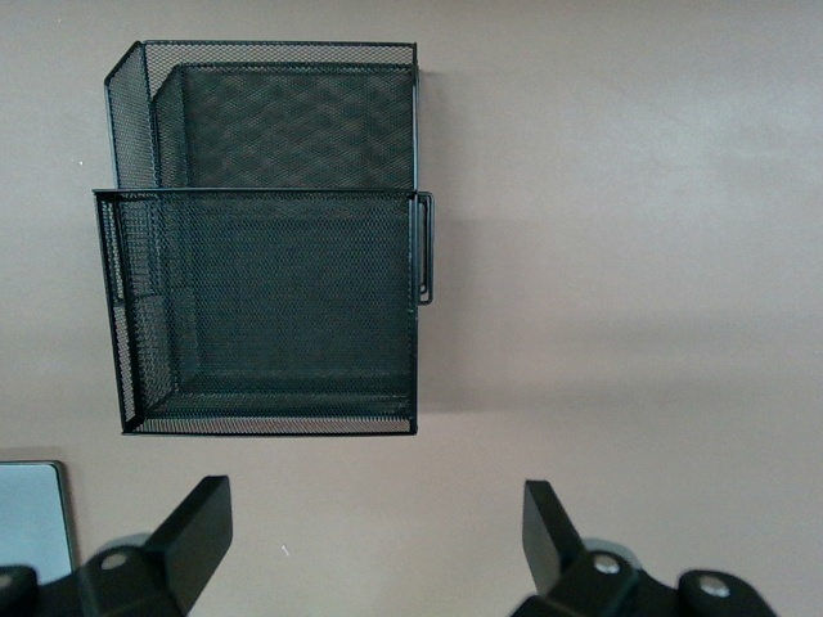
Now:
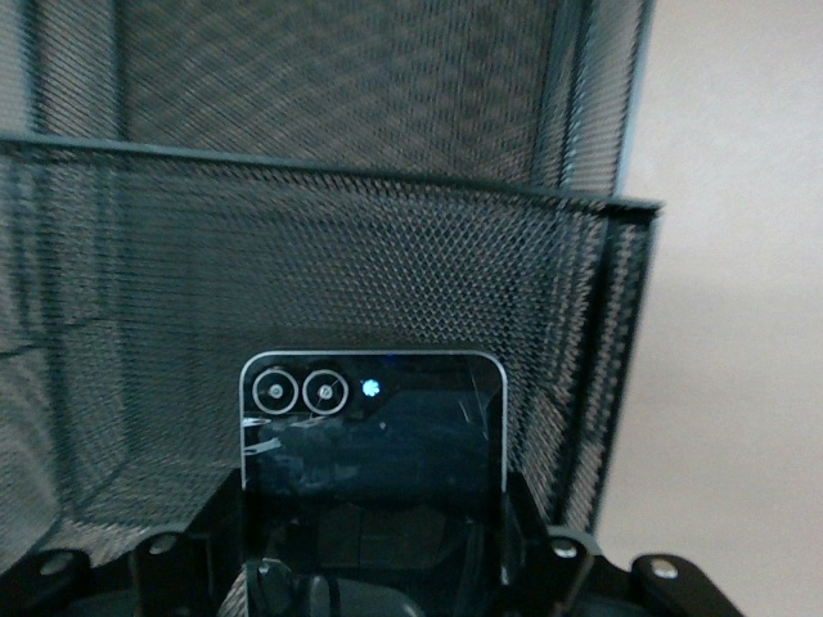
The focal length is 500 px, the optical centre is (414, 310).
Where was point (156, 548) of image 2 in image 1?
on the gripper
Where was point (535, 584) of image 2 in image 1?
on the gripper
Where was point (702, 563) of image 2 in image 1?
[559, 416]
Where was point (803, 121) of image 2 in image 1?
[565, 140]
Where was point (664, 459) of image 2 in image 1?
[521, 348]
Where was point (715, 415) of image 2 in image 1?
[548, 317]
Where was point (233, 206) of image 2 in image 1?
[252, 219]
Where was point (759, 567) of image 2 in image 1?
[595, 415]
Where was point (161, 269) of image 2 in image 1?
[216, 257]
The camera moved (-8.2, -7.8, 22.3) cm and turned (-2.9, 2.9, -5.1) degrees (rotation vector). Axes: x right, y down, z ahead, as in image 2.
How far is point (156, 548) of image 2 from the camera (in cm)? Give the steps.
Match in image 1: it moves with the camera, so can't triangulate
Depth ≈ 10.9 cm
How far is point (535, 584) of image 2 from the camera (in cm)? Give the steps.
Match in image 1: it moves with the camera, so can't triangulate
Depth ≈ 9.7 cm
